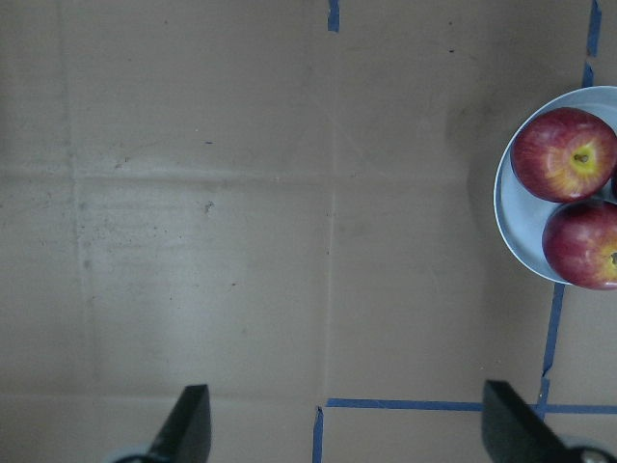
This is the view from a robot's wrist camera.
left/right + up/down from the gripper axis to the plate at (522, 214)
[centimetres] right: 18.8; up: 4.7
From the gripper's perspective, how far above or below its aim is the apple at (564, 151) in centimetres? up: 10.1
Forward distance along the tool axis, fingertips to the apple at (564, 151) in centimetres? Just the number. 20.9
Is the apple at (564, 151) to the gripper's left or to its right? right
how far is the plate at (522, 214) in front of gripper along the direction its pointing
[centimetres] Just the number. 27.6
